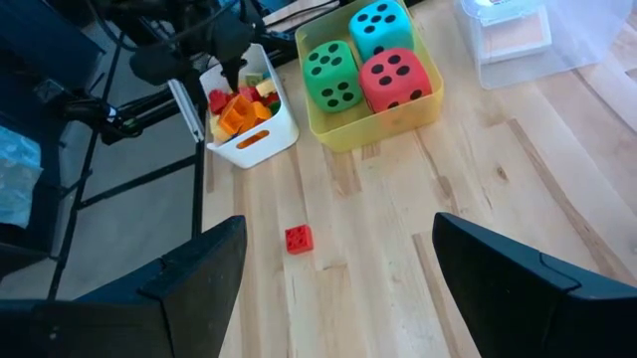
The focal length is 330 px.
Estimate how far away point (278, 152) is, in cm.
54.9
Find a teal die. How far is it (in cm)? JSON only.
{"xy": [379, 24], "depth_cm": 48.3}
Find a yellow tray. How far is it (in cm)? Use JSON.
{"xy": [350, 128], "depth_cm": 45.4}
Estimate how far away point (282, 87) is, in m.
0.62
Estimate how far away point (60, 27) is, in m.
2.87
